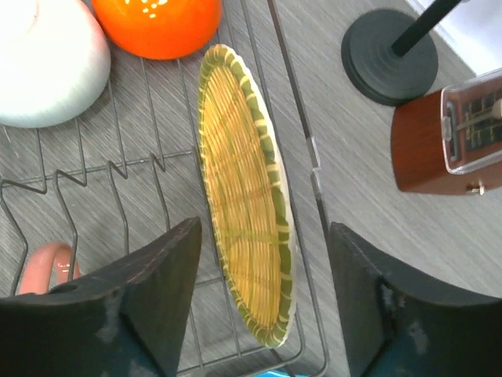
To line up with the brown metronome, should the gripper head left or head right?

right

Looking at this image, is the orange bowl at <162, 29> to the left of the gripper?

yes

Moving the brown metronome toward the orange bowl at <162, 29>: up or down, as seen in the picture?

up

Would advancing the gripper 190 millimetres along its pointing direction leave the fingertips short of the point level with the brown metronome?

no

